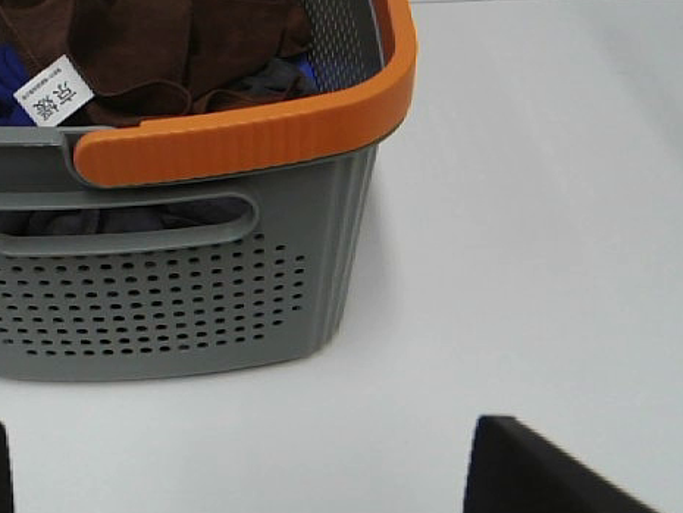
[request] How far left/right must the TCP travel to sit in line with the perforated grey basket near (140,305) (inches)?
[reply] Left 1.8 in.
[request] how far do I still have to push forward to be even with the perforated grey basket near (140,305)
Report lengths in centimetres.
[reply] 23.0 cm.
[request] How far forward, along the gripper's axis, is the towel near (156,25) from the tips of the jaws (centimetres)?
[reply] 38.5 cm.
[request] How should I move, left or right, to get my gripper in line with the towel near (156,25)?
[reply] Left.
